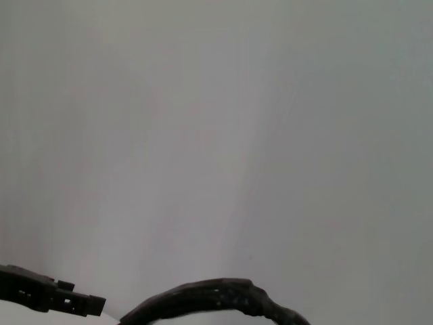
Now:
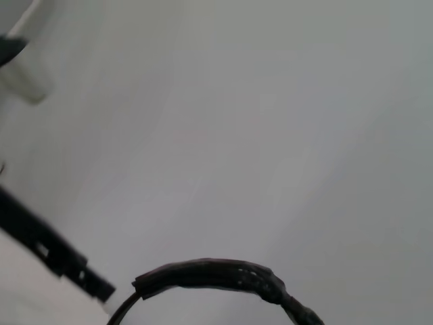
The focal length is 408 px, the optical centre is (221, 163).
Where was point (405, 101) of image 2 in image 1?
[302, 25]
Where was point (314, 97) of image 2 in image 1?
[225, 54]
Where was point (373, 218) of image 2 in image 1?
[314, 143]
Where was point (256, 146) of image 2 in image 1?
[193, 121]
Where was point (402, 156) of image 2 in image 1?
[318, 77]
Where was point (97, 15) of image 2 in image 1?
[4, 57]
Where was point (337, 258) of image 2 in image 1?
[297, 192]
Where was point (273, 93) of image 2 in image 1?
[189, 66]
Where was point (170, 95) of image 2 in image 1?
[100, 105]
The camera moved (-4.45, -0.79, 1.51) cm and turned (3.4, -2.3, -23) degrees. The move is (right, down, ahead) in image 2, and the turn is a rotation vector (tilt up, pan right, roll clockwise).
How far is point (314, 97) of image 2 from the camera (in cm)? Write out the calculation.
Same point in image 1: (225, 54)
Lens distortion: small
Without the rotation = (225, 54) rotated by (-3.4, 2.3, 23) degrees = (278, 92)
Disparity in x = 278 - 314 = -36 px
Pixels from centre = 278 - 221 = 57 px
Depth = (focal length * move right - pixels from centre * move ahead) / disparity = (408 * (-4.45) - 57 * 1.51) / (-36) = (-1815.6 - 86.07) / (-36) = -1901.67 / (-36) = 52.8 cm
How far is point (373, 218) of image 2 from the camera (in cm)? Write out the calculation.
Same point in image 1: (314, 143)
Lens distortion: small
Without the rotation = (314, 143) rotated by (-3.4, 2.3, 23) degrees = (327, 208)
Disparity in x = 327 - 373 = -46 px
Pixels from centre = 327 - 221 = 106 px
Depth = (focal length * move right - pixels from centre * move ahead) / disparity = (408 * (-4.45) - 106 * 1.51) / (-46) = (-1815.6 - 160.06) / (-46) = -1975.66 / (-46) = 42.9 cm
